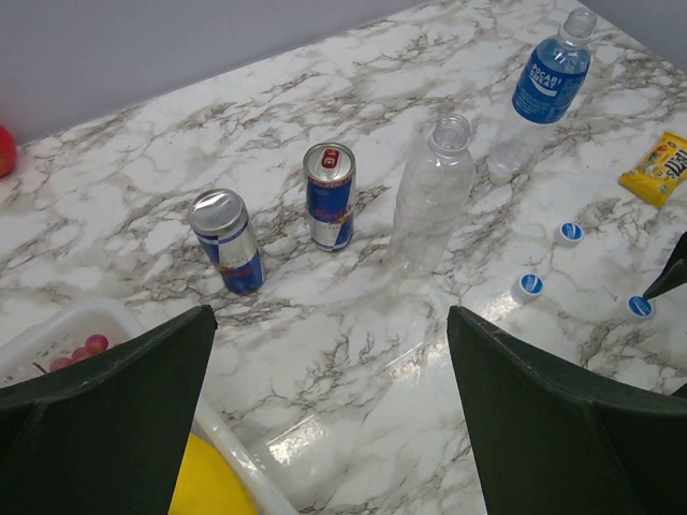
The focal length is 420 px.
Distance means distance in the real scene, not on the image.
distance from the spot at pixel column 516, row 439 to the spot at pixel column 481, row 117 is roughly 62 cm
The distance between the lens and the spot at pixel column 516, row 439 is 9 cm.
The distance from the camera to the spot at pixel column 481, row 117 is 63 cm.
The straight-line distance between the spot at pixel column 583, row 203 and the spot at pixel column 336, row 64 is 43 cm.
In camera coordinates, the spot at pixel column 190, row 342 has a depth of 13 cm.
